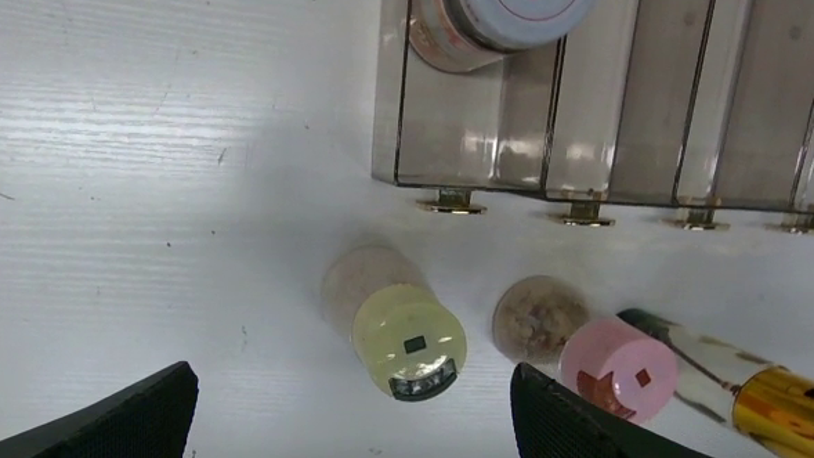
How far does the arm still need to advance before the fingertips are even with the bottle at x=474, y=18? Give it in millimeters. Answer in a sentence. Depth-wise, along the approach, the bottle at x=474, y=18 lies in front of the fingers by 151 millimeters.
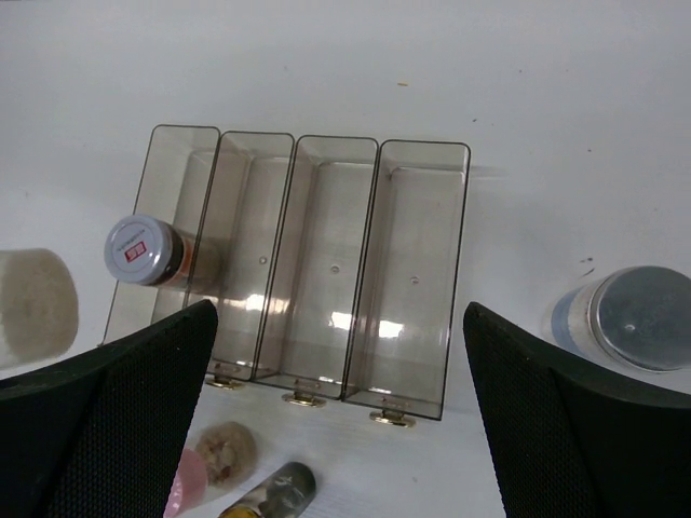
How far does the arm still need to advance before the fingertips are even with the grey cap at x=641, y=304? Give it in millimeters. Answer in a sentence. Depth-wise, along the approach, the grey cap at x=641, y=304 lies in front of the fingers by 45 millimeters.
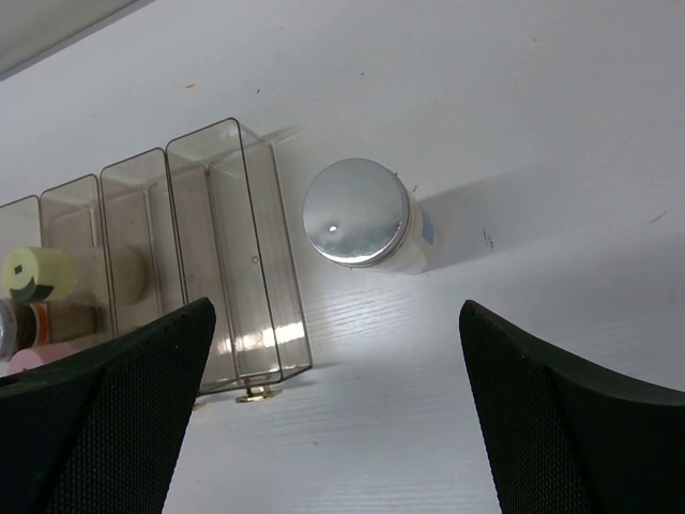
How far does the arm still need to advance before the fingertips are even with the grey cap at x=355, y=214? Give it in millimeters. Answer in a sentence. Depth-wise, along the approach, the grey cap at x=355, y=214 lies in front of the fingers by 77 millimeters.
